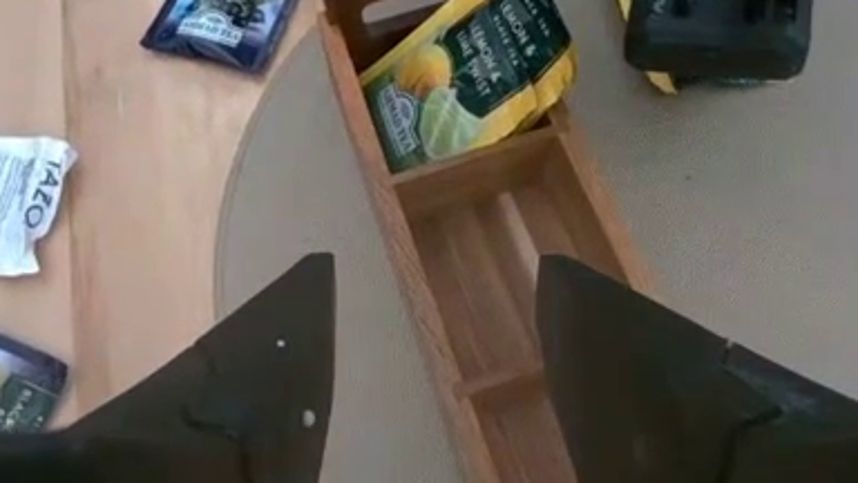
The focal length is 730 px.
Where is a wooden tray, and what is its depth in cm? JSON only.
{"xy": [494, 209], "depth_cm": 29.9}
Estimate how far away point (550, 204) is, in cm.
29.0
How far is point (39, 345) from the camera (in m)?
0.295
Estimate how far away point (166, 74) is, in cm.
35.3
